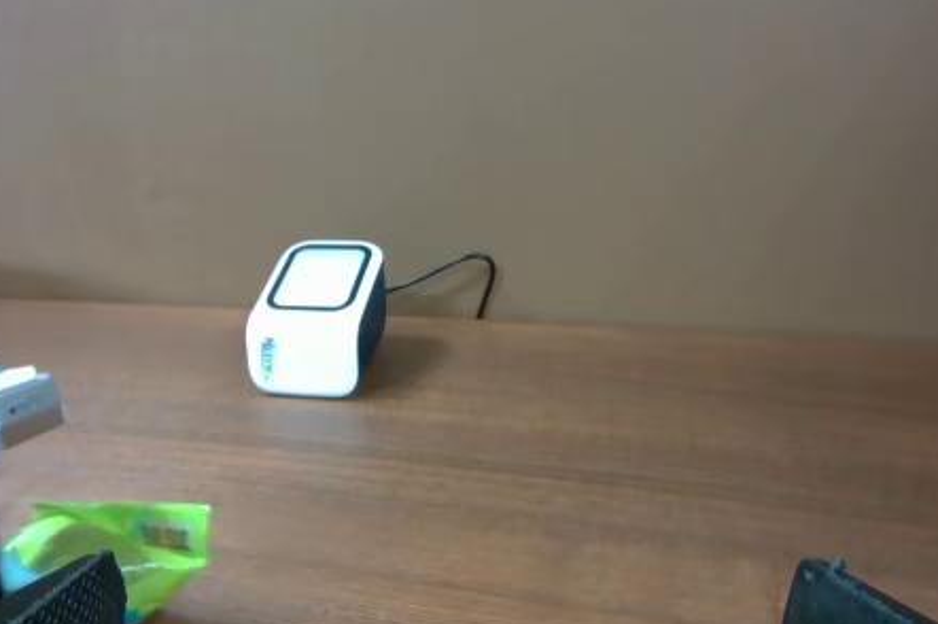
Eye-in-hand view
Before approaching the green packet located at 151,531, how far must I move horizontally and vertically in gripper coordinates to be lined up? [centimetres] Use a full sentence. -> Aligning the claw with the green packet located at 151,531 in the tool frame takes 13.8 cm left and 13.7 cm down.
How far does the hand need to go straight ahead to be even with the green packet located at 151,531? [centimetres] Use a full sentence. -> Projected onto the approach axis, the distance from the fingertips to the green packet located at 151,531 comes to 17.3 cm.
